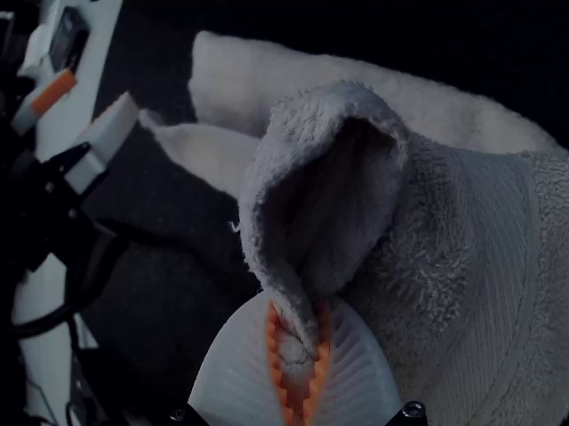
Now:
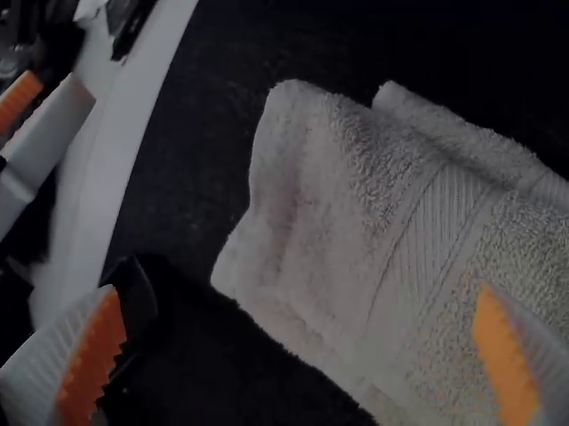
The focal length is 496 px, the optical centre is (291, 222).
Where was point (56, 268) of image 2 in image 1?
[33, 281]
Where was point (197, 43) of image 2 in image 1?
[120, 58]
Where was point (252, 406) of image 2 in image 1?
[174, 292]
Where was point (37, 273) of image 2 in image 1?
[18, 296]
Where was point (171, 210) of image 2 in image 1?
[112, 179]
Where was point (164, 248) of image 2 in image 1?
[109, 209]
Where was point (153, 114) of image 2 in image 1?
[95, 118]
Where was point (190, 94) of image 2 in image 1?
[118, 94]
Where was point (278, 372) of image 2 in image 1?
[186, 255]
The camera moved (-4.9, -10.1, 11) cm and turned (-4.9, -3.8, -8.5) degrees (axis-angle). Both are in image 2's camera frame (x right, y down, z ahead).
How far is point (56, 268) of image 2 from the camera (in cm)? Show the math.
Match in image 1: (33, 281)
Lens distortion: too large to triangulate
Estimated depth ≈ 70.2 cm
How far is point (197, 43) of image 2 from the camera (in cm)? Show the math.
Match in image 1: (120, 58)
Lens distortion: too large to triangulate
Estimated depth ≈ 37.0 cm
